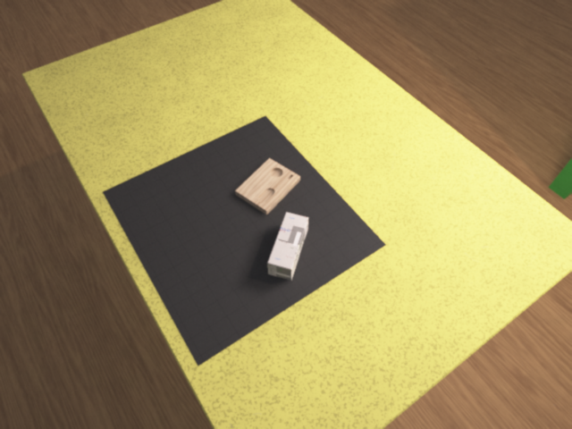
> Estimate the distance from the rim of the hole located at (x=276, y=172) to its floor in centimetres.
about 0.7 cm
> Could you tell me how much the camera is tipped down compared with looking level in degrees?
about 56 deg
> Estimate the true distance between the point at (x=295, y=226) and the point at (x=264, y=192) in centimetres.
about 9.3 cm
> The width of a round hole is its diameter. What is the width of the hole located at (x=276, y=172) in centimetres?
about 2.0 cm
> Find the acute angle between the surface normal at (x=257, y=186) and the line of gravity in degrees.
about 0 deg
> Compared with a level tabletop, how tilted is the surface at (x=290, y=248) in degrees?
about 0 deg
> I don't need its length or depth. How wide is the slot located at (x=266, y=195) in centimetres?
about 1.5 cm
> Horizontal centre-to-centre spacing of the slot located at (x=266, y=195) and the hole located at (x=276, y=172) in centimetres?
about 4.7 cm
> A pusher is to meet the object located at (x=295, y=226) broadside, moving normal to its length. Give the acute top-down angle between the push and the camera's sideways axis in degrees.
about 17 deg
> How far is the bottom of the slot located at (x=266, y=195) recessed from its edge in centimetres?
about 0.5 cm
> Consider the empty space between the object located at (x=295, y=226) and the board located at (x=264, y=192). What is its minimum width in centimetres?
about 3.3 cm
